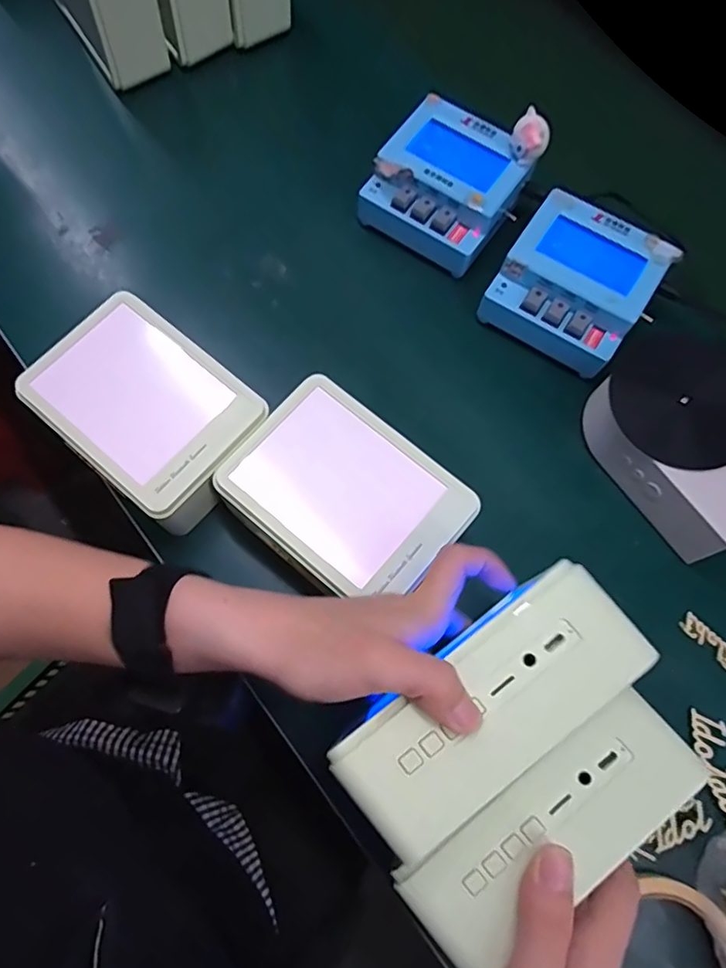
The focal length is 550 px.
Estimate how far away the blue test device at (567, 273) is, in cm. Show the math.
Opposite edges: (619, 217), (538, 352)
Physical span ≈ 11.7 cm
Apparent span = √((619 − 538)² + (352 − 217)²) = 157 px
Distance = focal length × physical span ÷ apparent span = 550 × 11.7 ÷ 157 = 41.0 cm
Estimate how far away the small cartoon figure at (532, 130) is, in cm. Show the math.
Opposite edges: (530, 105), (530, 163)
Physical span ≈ 4.2 cm
Apparent span = 163 − 105 = 58 px
Distance = focal length × physical span ÷ apparent span = 550 × 4.2 ÷ 58 = 39.8 cm
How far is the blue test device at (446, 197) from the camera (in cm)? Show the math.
Opposite edges: (480, 117), (407, 247)
Physical span ≈ 11.7 cm
Apparent span = √((480 − 407)² + (247 − 117)²) = 149 px
Distance = focal length × physical span ÷ apparent span = 550 × 11.7 ÷ 149 = 43.2 cm
